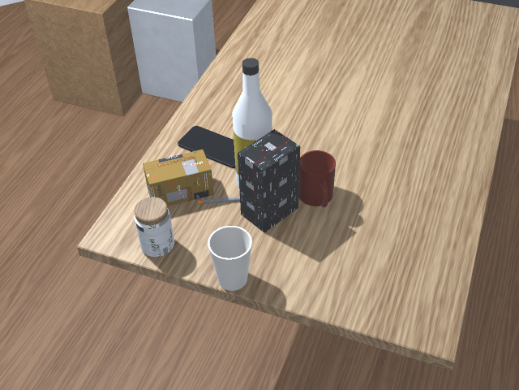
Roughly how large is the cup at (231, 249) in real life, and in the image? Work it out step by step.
Real size ≈ 11.4 cm
Endpoints: (225, 227), (242, 286)
Size in the image = √((242 − 225)² + (286 − 227)²) = 61 px
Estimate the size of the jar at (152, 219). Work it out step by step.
Real size ≈ 11.5 cm
Endpoints: (149, 197), (158, 256)
Size in the image = √((158 − 149)² + (256 − 197)²) = 60 px
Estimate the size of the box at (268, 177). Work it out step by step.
Real size ≈ 19.2 cm
Endpoints: (268, 132), (268, 229)
Size in the image = 229 − 132 = 97 px
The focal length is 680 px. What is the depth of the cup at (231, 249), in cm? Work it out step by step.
Distance = focal length × real size ÷ size in the image = 680 × 11.4 ÷ 61 = 127.1 cm
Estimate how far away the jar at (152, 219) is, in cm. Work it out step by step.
Distance = focal length × real size ÷ size in the image = 680 × 11.5 ÷ 60 = 130.3 cm
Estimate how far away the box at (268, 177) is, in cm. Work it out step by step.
Distance = focal length × real size ÷ size in the image = 680 × 19.2 ÷ 97 = 134.6 cm
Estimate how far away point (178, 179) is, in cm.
135.2
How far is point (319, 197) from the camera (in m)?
1.37
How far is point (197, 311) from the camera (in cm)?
214.0
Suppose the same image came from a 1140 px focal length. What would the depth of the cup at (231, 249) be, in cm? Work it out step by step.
Distance = focal length × real size ÷ size in the image = 1140 × 11.4 ÷ 61 = 213.0 cm
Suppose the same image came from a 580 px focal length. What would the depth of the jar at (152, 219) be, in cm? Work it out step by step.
Distance = focal length × real size ÷ size in the image = 580 × 11.5 ÷ 60 = 111.2 cm
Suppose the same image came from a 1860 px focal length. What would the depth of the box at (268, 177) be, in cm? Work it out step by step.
Distance = focal length × real size ÷ size in the image = 1860 × 19.2 ÷ 97 = 368.2 cm
